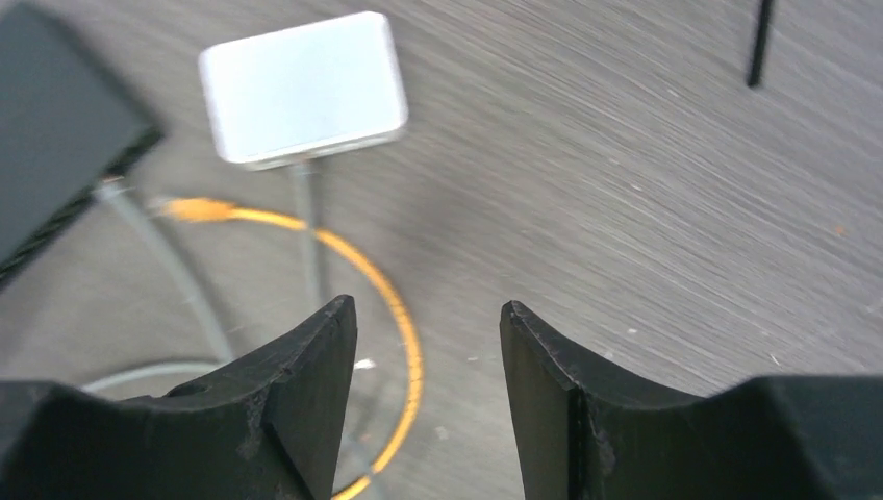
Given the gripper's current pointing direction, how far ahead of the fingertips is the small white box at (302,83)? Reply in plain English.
I'd say 6.0 in.
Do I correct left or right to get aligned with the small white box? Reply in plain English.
Should be left.
